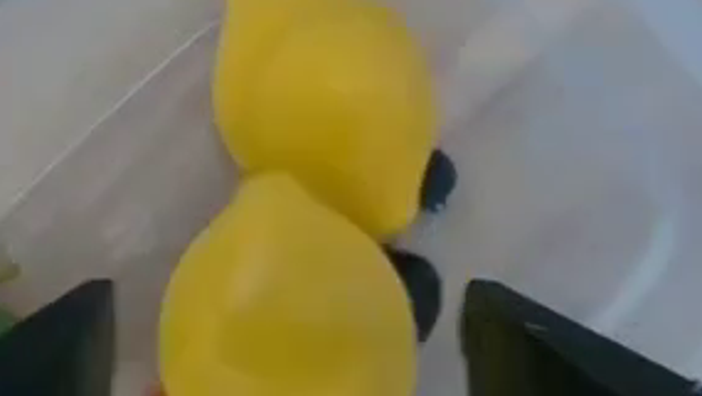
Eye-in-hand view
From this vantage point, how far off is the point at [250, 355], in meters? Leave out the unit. 0.127
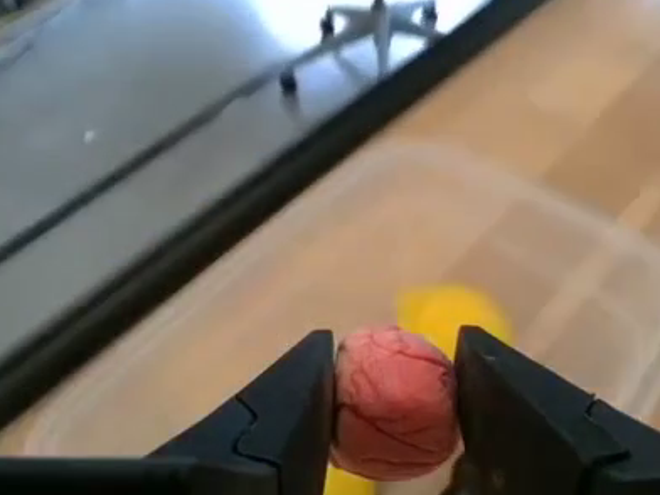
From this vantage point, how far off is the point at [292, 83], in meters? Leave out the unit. 1.913
